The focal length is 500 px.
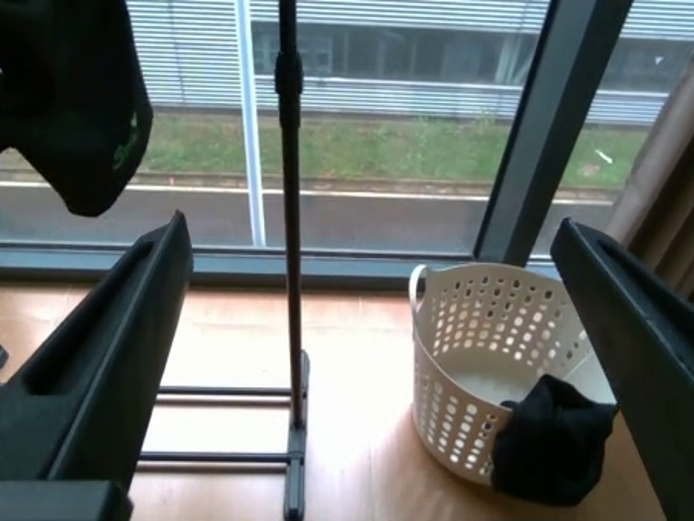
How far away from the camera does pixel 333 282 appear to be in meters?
1.41

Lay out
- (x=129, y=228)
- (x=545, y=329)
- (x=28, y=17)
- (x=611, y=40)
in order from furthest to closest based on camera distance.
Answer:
(x=129, y=228)
(x=545, y=329)
(x=611, y=40)
(x=28, y=17)

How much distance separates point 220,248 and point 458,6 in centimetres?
86.4

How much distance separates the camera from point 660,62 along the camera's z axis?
1081 millimetres

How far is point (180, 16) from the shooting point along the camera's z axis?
1034 millimetres

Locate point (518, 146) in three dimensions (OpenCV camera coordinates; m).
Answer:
(0.410, -0.273, 1.199)

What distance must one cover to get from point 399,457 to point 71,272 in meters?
0.99

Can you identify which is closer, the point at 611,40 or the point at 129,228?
the point at 611,40

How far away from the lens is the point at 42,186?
1.28 meters

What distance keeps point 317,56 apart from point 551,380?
2.682 ft

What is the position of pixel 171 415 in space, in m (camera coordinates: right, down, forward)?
(-0.395, 0.349, 1.109)

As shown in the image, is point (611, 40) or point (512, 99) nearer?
point (611, 40)

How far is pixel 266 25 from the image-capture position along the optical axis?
1053 millimetres

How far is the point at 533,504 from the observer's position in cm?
103.3

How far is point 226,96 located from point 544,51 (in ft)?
2.33

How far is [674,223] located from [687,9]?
43.3 centimetres

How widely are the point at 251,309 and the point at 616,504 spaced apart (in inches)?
37.94

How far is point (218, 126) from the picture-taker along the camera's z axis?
46.94 inches

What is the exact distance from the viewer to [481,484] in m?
1.06

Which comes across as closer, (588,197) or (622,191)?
(622,191)

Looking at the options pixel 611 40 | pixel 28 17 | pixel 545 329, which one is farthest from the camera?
pixel 545 329

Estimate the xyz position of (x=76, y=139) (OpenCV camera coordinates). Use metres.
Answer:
(-0.379, -0.170, 0.683)

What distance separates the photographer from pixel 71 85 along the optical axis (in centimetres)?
65.3
